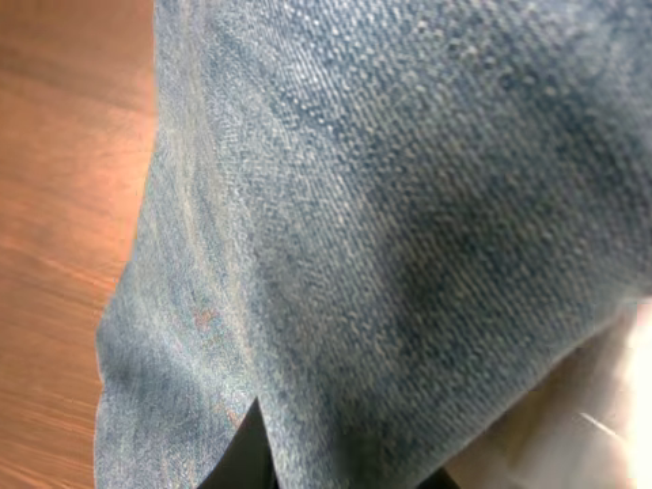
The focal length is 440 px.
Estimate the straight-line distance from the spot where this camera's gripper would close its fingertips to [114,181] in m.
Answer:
0.237

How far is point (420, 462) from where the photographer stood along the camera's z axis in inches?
2.35

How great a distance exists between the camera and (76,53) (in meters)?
0.277

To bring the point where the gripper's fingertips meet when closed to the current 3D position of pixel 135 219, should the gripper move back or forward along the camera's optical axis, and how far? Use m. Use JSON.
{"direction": "forward", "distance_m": 0.181}

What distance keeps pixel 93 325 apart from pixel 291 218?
0.252m

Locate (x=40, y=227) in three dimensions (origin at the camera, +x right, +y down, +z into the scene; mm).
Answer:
(-179, -11, 277)

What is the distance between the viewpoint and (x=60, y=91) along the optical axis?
27.6 centimetres

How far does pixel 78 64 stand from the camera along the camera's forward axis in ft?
0.908

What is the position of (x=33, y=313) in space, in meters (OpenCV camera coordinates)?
(-0.184, 0.043, 0.279)

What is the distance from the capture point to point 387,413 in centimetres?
6.7

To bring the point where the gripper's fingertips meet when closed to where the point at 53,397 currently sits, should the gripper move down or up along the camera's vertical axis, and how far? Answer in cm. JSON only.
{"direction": "down", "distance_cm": 6.3}

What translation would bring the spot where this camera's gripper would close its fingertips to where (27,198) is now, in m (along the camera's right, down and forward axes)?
(-0.187, -0.062, 0.182)

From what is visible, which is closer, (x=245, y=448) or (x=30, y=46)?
(x=245, y=448)

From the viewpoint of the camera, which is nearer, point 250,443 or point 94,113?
point 250,443

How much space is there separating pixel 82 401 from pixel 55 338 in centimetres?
4.3

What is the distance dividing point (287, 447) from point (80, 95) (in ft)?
0.925

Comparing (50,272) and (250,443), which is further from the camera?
(50,272)

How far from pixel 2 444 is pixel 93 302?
0.108 metres

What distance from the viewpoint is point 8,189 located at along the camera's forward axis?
0.277 metres

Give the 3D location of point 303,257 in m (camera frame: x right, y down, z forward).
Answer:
(-0.004, 0.002, 0.076)

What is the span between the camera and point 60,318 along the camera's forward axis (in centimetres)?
27.9

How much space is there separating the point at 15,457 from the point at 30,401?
3.7 cm

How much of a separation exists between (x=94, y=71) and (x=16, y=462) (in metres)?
0.252

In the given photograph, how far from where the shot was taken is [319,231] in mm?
73

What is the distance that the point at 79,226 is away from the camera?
27.7 centimetres
